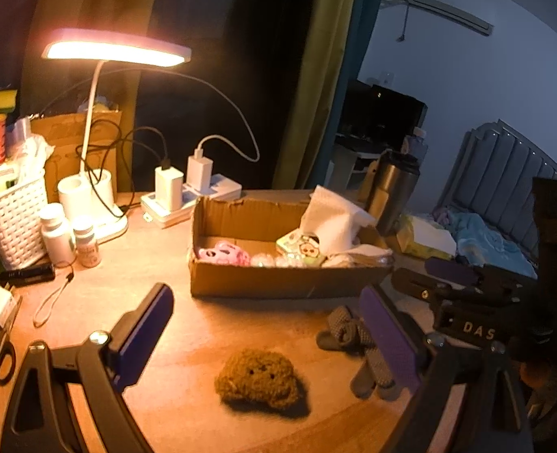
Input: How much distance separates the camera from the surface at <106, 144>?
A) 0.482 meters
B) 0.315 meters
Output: B
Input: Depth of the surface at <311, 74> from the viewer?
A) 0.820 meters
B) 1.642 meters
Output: A
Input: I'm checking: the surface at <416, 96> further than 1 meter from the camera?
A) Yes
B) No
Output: A
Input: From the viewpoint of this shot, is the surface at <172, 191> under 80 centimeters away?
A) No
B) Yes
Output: B
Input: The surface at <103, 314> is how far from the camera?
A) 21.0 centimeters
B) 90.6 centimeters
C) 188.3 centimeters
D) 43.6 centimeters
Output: A
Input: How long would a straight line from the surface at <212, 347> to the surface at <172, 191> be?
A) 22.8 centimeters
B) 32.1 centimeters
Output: A
